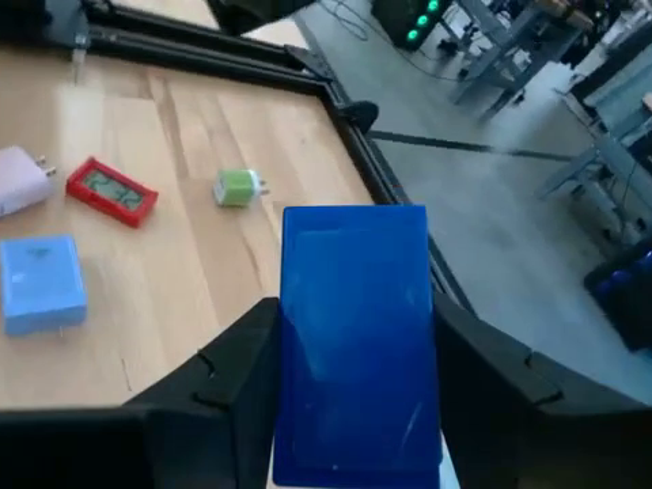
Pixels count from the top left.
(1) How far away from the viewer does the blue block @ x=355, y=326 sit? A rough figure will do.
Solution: 10cm
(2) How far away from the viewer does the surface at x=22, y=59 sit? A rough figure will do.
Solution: 40cm
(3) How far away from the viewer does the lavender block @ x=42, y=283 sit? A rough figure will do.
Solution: 27cm
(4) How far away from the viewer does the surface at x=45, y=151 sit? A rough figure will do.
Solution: 36cm
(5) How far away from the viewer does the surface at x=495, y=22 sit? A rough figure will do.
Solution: 298cm
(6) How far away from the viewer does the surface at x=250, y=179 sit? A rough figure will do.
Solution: 42cm
